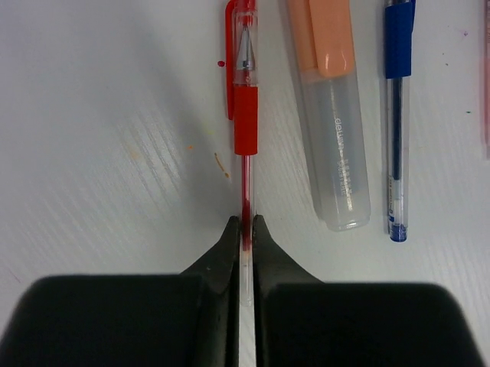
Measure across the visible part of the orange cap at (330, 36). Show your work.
True size ~ 2.2 cm
Edge pixels: (295, 40), (351, 34)
Apparent size = sqrt((351 - 295)**2 + (40 - 34)**2) = 56 px
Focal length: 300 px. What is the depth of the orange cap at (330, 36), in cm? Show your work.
Distance = focal length * true size / apparent size = 300 * 2.2 / 56 = 11.8 cm
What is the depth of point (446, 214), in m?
0.17
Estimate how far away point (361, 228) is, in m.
0.16
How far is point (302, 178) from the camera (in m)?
0.15
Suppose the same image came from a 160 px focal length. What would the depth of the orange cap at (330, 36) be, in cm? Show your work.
Distance = focal length * true size / apparent size = 160 * 2.2 / 56 = 6.3 cm
